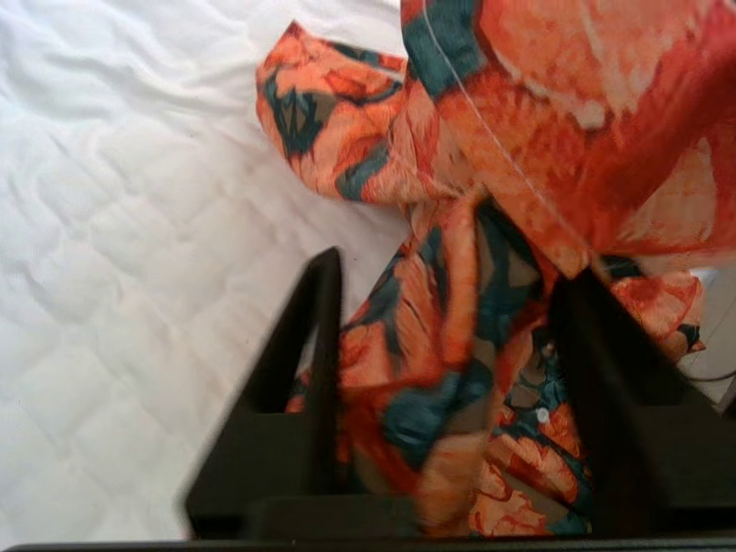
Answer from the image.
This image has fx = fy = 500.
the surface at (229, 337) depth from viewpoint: 43.0 centimetres
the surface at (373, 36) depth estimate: 50.6 centimetres
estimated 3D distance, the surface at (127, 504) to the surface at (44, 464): 7.0 centimetres
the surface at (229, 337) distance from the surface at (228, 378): 3.4 centimetres
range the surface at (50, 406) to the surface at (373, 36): 44.4 centimetres
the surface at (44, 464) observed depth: 39.8 centimetres
